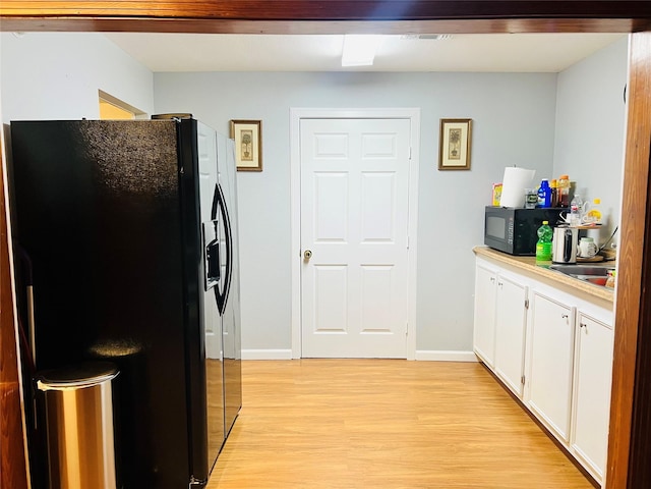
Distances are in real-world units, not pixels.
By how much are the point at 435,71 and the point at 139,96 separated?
2.28 meters

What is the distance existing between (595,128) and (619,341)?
2173 mm

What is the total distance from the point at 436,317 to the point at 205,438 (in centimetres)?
229

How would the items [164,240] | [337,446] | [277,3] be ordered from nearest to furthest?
[277,3] < [164,240] < [337,446]

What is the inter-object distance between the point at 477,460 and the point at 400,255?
68.9 inches

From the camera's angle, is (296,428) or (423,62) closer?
(296,428)

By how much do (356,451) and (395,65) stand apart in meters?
2.70

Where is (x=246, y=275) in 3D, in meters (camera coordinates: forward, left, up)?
(3.75, 0.66, -0.26)

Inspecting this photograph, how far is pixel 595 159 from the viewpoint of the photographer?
3.10 meters

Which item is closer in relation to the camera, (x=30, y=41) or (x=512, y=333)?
(x=30, y=41)

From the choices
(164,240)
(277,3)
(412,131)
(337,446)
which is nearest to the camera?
(277,3)

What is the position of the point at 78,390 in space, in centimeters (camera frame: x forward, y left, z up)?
(175, 96, -57)

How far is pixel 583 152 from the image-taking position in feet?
10.6

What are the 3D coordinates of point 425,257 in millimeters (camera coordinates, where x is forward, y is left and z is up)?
(3732, -834, -106)

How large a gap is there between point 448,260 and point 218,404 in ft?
7.35

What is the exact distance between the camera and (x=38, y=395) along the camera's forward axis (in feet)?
5.73

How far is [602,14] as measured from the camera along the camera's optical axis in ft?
4.18

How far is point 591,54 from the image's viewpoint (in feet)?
10.2

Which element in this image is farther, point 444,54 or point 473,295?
point 473,295

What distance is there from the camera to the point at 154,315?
6.48 ft

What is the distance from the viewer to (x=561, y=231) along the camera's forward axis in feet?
8.95

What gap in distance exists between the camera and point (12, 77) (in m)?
1.90

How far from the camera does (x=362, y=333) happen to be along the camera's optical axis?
3.82m
